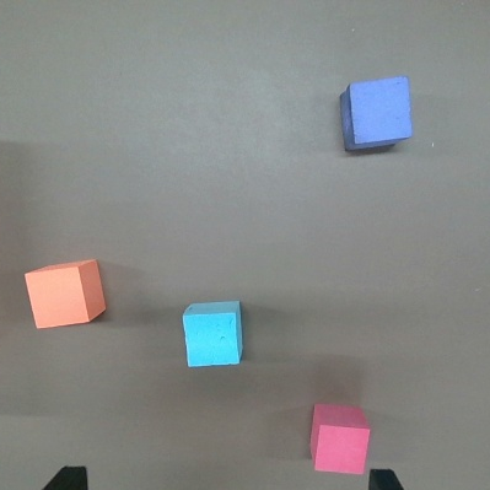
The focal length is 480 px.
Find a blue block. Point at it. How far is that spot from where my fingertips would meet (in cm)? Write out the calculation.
Where the fingertips would meet: at (230, 480), depth ≈ 16.4 cm
Blue block: at (211, 324), depth ≈ 51.8 cm
Forward = object depth − fingertip depth = 51.8 − 16.4 = 35.4 cm
Right of the fingertips ≈ -4.2 cm
Down from the fingertips ≈ -3.5 cm
Total distance = √(forward² + right² + down²) = √(35.4² + (-4.2)² + (-3.5)²) = 35.8 cm
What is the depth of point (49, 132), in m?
0.535
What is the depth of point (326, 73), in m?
0.520
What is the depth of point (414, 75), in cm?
52.0
